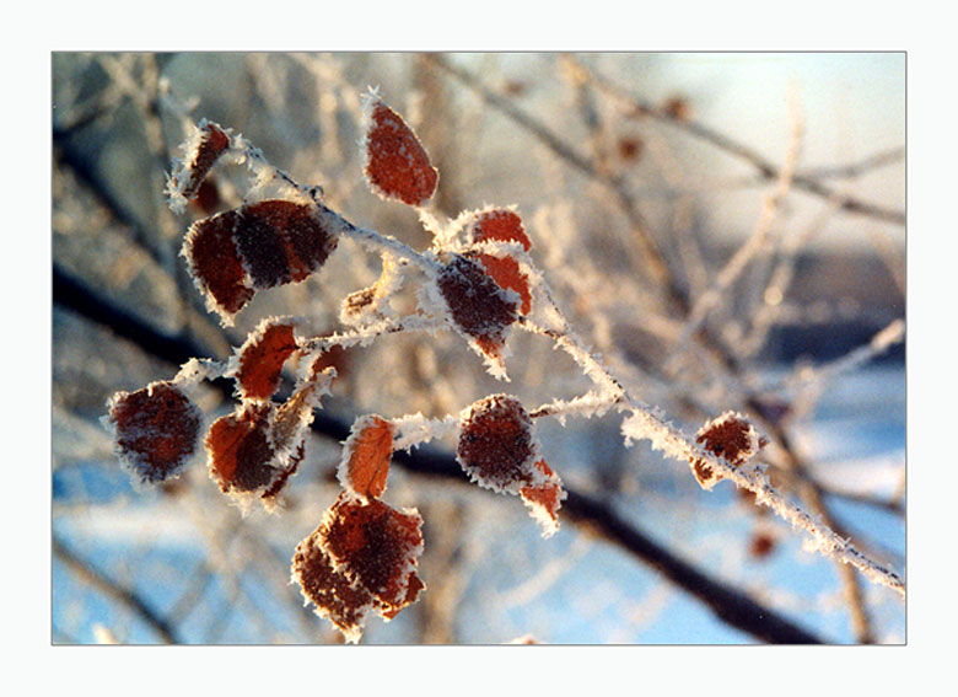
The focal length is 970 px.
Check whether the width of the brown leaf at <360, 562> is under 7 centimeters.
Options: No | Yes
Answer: Yes
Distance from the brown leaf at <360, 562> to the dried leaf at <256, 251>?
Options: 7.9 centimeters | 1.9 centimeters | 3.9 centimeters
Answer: 7.9 centimeters
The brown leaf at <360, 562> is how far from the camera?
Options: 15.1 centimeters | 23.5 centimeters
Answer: 23.5 centimeters
